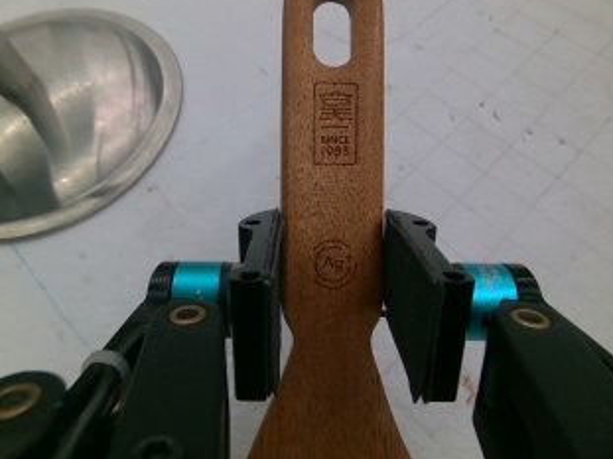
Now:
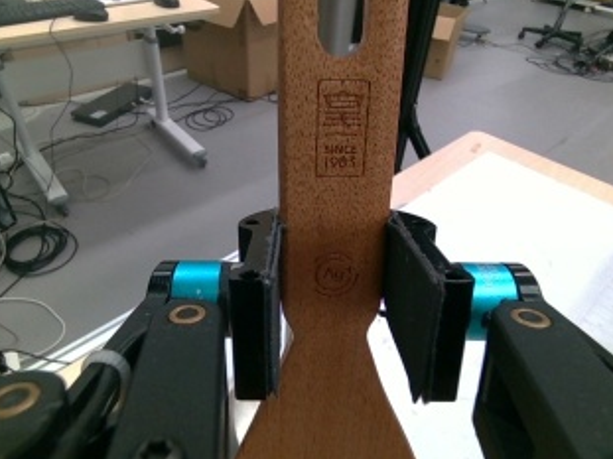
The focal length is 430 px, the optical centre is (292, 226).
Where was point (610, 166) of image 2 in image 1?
out of view
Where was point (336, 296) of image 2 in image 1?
moved
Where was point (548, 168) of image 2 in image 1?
out of view
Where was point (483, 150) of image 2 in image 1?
out of view
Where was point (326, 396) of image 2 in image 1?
moved
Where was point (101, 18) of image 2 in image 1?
out of view
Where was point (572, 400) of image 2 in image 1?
on the gripper
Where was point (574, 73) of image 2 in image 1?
out of view
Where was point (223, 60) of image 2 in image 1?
out of view
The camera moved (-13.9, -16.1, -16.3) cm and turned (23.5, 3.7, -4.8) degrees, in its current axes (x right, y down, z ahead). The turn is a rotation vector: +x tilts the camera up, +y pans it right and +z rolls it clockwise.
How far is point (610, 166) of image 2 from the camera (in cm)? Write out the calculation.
In image 1: out of view, so can't triangulate
Depth by eye ≈ 203.1 cm
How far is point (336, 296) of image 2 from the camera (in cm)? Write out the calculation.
In image 1: it moved, so can't triangulate
Depth by eye ≈ 9.4 cm
